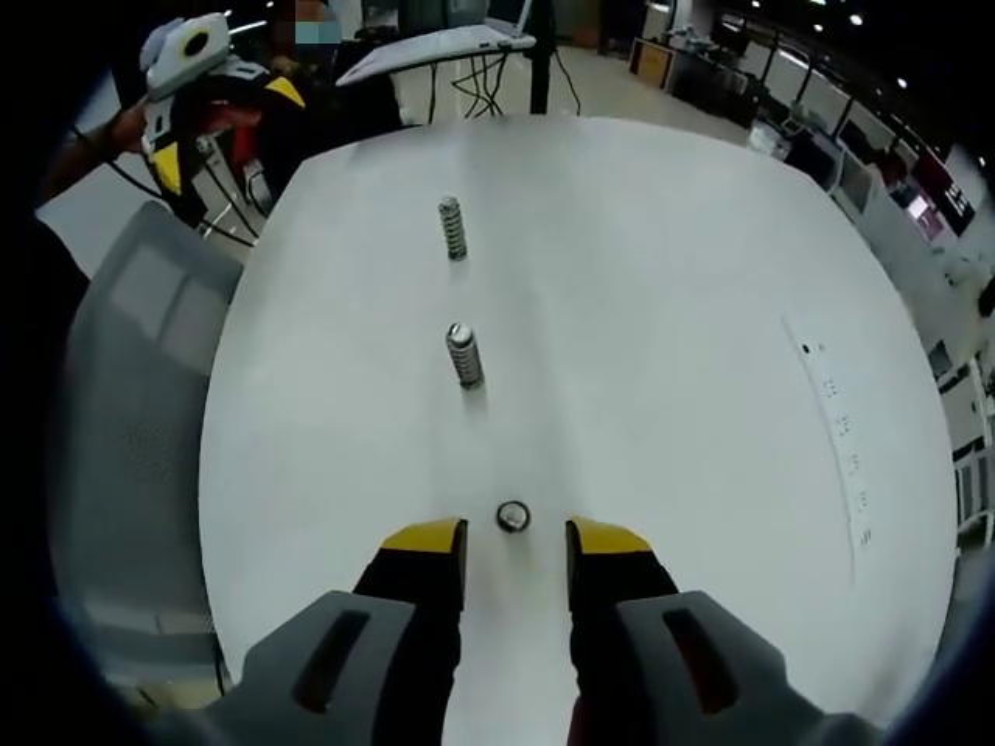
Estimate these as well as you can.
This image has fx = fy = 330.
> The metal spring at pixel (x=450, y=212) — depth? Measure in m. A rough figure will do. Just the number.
0.22
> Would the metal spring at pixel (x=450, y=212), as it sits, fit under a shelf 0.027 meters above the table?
No.
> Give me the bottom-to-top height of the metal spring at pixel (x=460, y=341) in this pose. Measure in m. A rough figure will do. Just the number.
0.06
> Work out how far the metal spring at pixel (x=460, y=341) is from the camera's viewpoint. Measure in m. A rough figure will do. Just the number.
0.17
